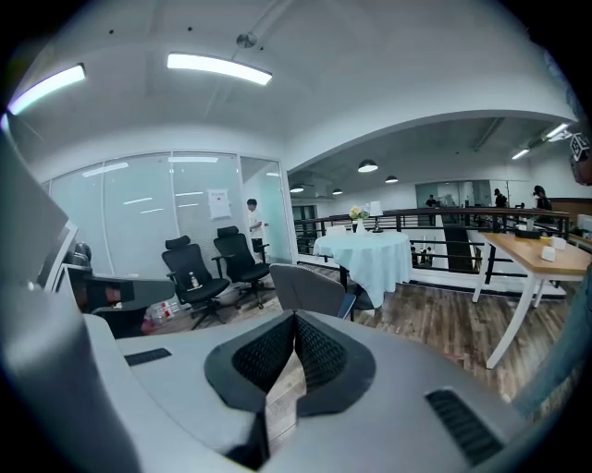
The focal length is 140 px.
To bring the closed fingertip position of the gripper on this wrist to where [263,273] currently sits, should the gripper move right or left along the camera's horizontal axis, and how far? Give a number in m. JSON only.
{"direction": "left", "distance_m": 0.411}

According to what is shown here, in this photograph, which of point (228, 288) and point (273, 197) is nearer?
point (228, 288)

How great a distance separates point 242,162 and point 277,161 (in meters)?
0.770

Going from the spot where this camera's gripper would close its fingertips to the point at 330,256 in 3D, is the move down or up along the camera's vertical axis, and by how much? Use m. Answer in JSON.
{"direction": "down", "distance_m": 0.080}

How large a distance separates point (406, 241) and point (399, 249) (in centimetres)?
15.1

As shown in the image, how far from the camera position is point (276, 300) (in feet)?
5.929

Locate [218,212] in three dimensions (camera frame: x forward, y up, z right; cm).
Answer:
(201.0, 46.4, -121.9)

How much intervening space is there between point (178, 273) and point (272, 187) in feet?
8.082

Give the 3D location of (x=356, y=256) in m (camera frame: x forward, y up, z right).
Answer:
(1.042, -0.117, 0.472)

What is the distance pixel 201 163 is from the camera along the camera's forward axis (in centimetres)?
178.5

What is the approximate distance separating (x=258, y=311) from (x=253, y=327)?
176.4cm

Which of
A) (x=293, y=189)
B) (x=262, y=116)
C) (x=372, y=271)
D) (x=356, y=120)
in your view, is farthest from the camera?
(x=293, y=189)

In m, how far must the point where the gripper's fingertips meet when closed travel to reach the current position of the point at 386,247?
1.121

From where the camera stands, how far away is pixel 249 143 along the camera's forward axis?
2286mm

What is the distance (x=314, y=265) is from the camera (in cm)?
288.3

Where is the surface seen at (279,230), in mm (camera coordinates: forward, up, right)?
(3164, 250, -377)

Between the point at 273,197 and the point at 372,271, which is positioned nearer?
the point at 372,271

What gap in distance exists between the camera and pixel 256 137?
2367 mm

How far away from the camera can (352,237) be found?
1443 mm

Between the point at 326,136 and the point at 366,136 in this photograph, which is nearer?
the point at 366,136

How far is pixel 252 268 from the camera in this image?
191.2 cm

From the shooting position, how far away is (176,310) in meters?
1.589

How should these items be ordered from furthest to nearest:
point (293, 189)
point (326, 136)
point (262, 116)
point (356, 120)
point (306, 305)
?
point (293, 189) → point (262, 116) → point (326, 136) → point (356, 120) → point (306, 305)

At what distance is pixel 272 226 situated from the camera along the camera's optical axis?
131.32 inches

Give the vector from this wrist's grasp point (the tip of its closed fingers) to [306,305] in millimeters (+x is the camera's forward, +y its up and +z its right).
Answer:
(602, -289, 62)

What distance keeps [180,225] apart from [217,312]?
4.286ft

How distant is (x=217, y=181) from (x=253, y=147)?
1.039 metres
